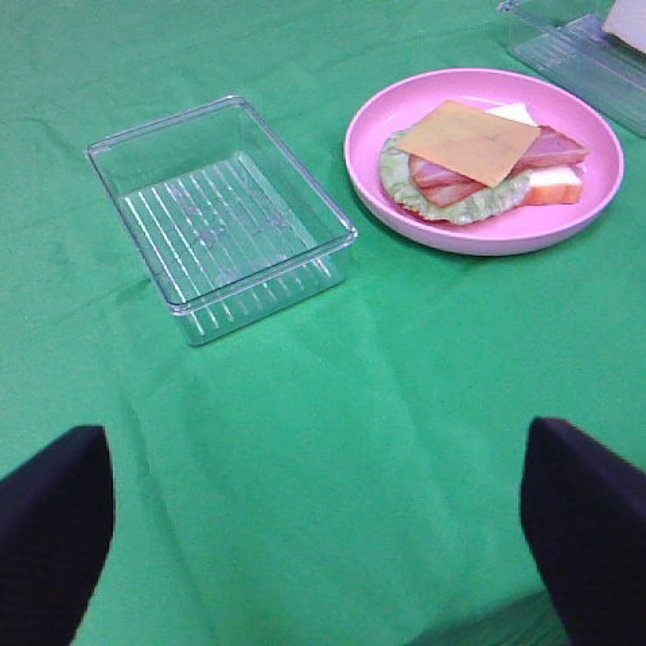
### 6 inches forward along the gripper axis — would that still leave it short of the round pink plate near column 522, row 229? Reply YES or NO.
YES

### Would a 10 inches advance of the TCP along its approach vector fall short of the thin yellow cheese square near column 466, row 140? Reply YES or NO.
YES

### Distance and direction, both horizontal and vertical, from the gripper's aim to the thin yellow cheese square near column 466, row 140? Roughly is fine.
Getting the TCP in line with the thin yellow cheese square near column 466, row 140 takes 5 inches to the right and 0 inches up.

